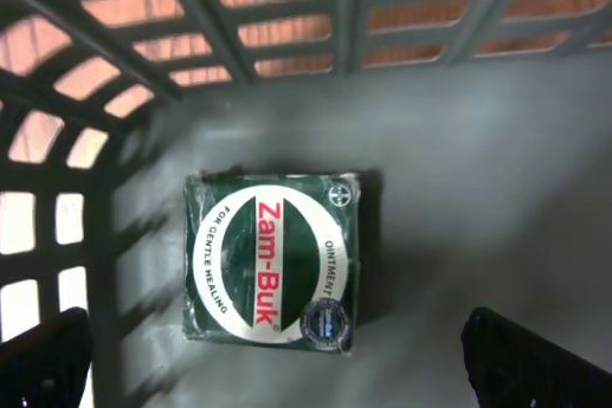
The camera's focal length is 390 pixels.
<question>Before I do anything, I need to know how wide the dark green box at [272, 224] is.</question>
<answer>6.1 centimetres</answer>
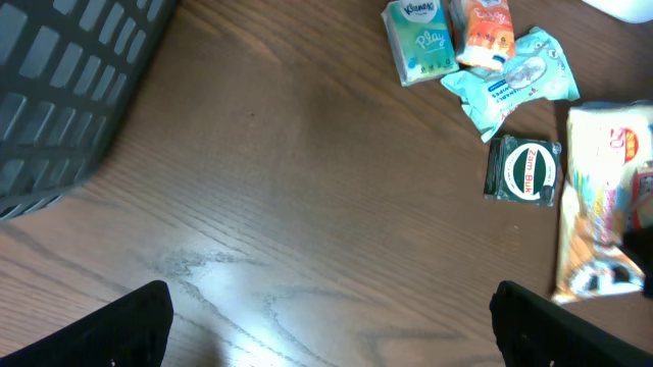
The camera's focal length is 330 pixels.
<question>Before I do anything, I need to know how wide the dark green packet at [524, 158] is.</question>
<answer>6.5 centimetres</answer>
